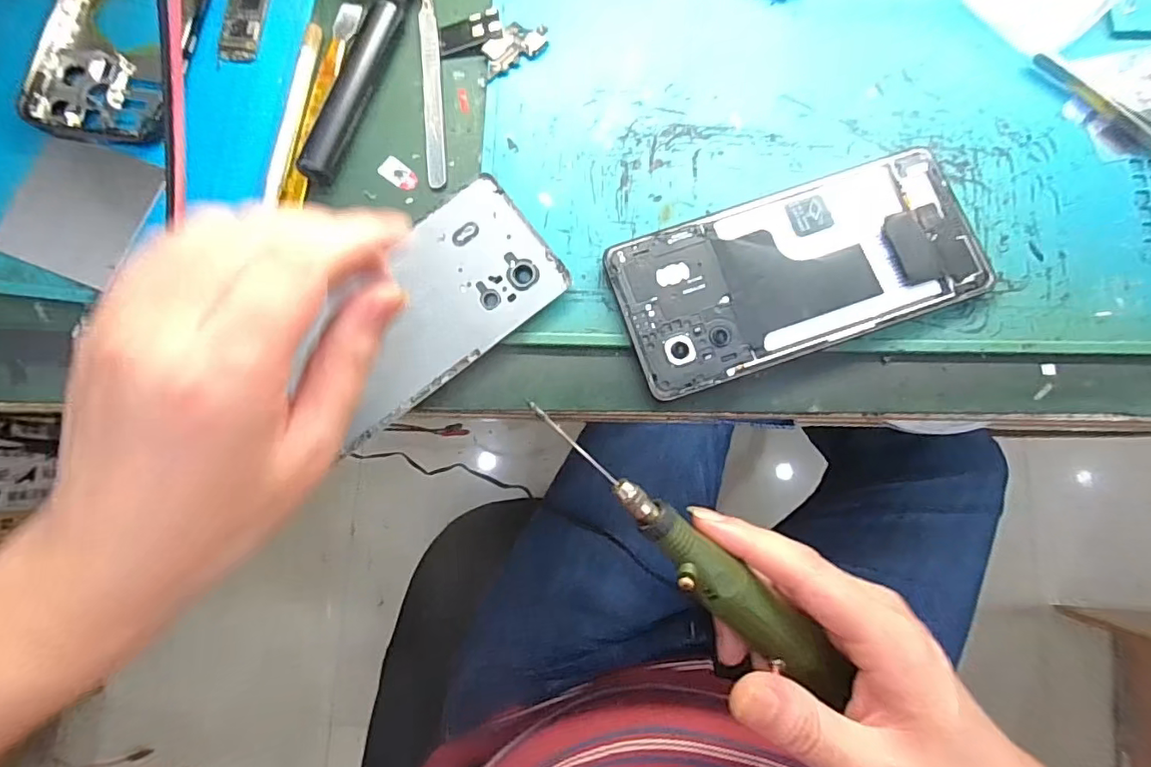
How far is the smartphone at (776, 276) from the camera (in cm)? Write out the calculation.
Edge pixels: (625, 329), (966, 216)
Real size across the line of sight: about 16.4 cm
Apparent size = sqrt((966 - 625)^2 + (329 - 216)^2) = 359 px
Focal length: about 540 px
Distance from the camera = focal length * real size / apparent size = 540 * 16.4 / 359 = 24.7 cm
